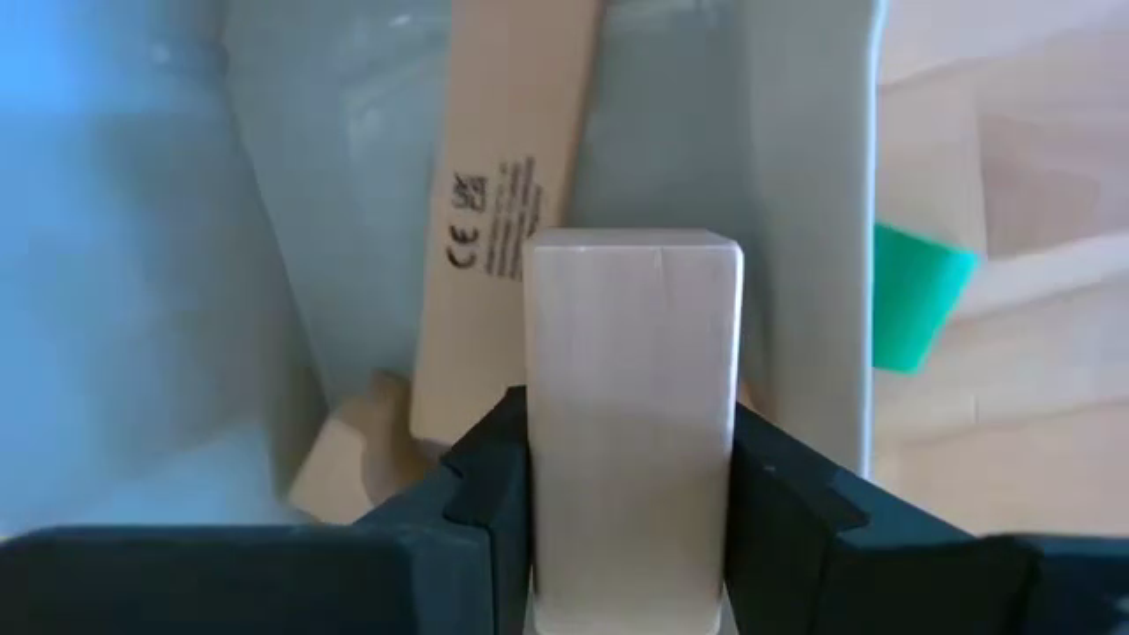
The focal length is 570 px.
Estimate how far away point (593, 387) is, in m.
0.075
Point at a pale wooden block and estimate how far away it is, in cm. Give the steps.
Location: (632, 291)
Opposite edges: (530, 432), (731, 432)
Size in the image = 731 - 530 = 201 px
Physical size: about 2.7 cm
Distance from the camera = focal length * physical size / size in the image = 570 * 2.7 / 201 = 7.7 cm
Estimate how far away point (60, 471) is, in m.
0.090
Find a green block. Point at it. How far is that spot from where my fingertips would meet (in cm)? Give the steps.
Where the fingertips would meet: at (623, 423), depth: about 11.0 cm
Green block: at (923, 270), depth: about 12.4 cm
Forward = object depth - fingertip depth = 12.4 - 11.0 = 1.4 cm
Right of the fingertips: about 6.7 cm
Down from the fingertips: about -3.1 cm
Distance = sqrt(forward^2 + right^2 + down^2) = sqrt(1.4^2 + 6.7^2 + (-3.1)^2) = 7.5 cm
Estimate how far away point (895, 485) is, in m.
0.161
